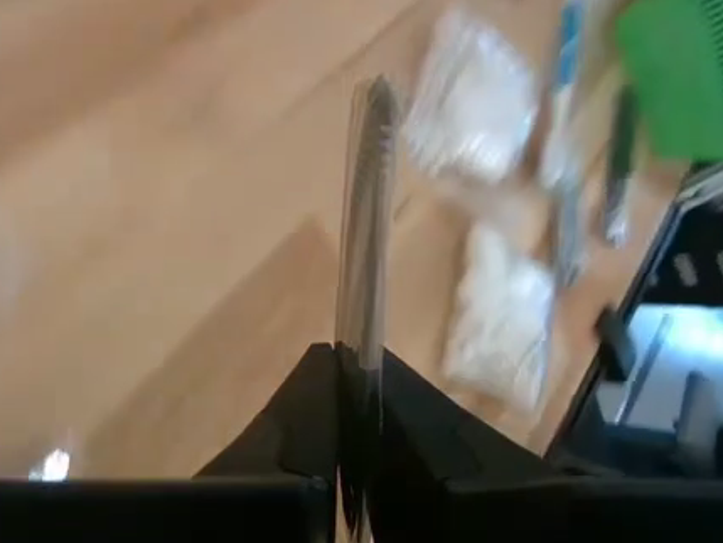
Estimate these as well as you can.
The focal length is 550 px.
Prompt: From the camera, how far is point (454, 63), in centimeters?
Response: 30.1cm

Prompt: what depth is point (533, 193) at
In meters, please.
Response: 0.371m

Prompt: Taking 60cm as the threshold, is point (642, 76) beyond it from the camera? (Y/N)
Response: N

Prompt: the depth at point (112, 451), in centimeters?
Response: 19.3cm

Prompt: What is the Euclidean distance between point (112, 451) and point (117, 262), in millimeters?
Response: 70mm

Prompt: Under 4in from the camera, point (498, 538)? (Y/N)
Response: Y

